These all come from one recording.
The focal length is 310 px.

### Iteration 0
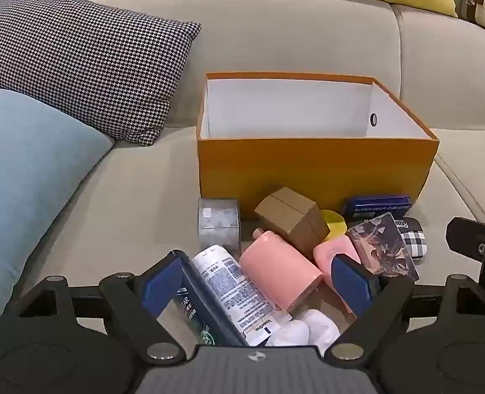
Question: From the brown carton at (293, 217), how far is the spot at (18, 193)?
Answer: Approximately 0.298 meters.

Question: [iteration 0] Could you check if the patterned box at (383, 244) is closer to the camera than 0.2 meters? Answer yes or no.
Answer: No.

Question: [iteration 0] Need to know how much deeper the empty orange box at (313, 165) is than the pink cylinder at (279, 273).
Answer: Approximately 0.052 meters.


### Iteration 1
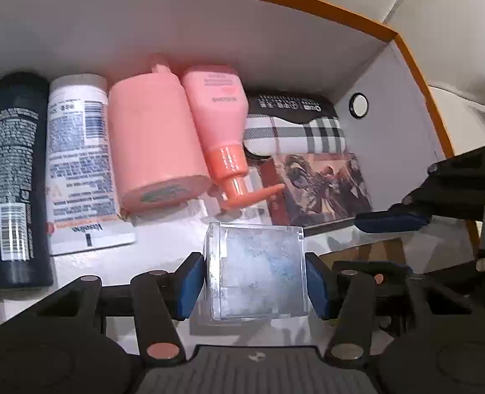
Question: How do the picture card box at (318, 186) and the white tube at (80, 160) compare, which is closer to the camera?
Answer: The white tube.

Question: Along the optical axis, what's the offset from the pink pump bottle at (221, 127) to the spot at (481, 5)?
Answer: Approximately 0.131 meters.

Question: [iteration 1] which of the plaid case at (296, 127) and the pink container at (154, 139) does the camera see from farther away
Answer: The plaid case.

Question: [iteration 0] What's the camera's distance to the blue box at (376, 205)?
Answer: Approximately 0.349 meters.


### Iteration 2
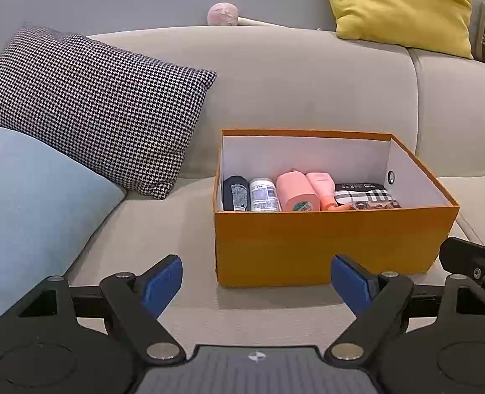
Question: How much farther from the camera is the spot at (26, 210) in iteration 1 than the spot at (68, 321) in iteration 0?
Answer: 0.069 meters.

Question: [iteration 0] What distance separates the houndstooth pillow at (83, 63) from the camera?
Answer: Approximately 0.430 meters.

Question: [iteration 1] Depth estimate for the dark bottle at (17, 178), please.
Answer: Approximately 0.133 meters.

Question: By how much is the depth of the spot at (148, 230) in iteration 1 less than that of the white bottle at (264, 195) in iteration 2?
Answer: 0.300 meters.

